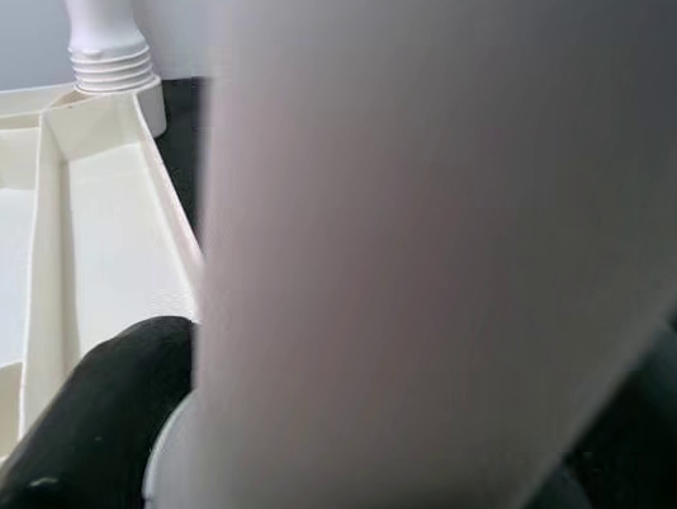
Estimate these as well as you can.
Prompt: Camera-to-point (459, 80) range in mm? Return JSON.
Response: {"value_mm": 47}

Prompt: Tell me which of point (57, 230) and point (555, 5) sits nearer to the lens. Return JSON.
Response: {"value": "point (555, 5)"}

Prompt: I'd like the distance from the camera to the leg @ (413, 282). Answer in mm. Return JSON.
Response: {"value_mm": 51}

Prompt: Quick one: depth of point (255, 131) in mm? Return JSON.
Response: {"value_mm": 53}

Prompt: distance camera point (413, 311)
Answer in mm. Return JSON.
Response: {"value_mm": 52}

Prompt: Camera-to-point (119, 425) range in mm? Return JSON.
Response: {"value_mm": 62}

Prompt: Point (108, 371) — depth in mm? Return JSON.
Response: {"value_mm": 68}

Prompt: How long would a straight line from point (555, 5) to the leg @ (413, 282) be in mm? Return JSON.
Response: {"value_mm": 27}

